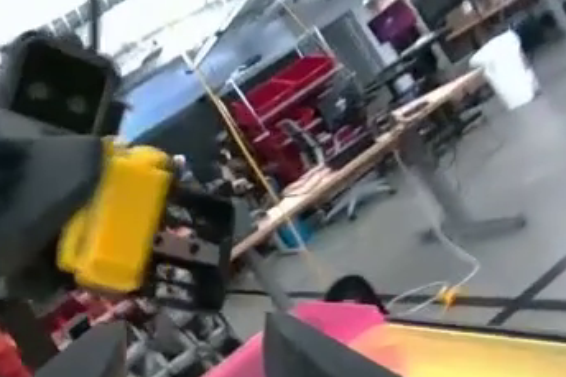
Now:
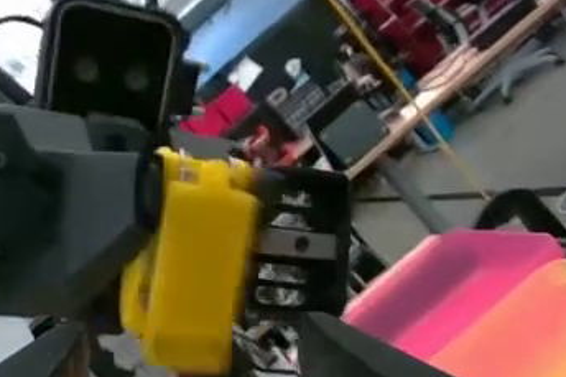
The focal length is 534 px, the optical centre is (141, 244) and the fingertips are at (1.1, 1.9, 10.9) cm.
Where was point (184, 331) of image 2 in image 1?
[115, 260]
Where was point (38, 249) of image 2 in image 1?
out of view
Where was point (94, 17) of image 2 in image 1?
[50, 52]
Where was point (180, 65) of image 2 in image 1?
[110, 102]
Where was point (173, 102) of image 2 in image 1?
[103, 126]
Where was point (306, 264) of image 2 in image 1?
[196, 268]
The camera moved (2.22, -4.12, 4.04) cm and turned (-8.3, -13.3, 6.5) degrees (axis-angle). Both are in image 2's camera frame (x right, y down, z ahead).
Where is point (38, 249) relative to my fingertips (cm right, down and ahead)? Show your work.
Same point in image 1: out of view, so can't triangulate
Depth ≈ 14.5 cm
Right of the camera = (x - centre x) · depth / focal length = (38 - 141) · 14.5 / 534 = -2.8 cm
Down from the camera = (y - centre y) · depth / focal length = (249 - 244) · 14.5 / 534 = 0.1 cm
From the fingertips = (right, down, depth) - fingertips = (-2.8, 0.1, 14.5) - (1.1, 1.9, 10.9) = (-3.9, -1.8, 3.6) cm
Between the fingers? no
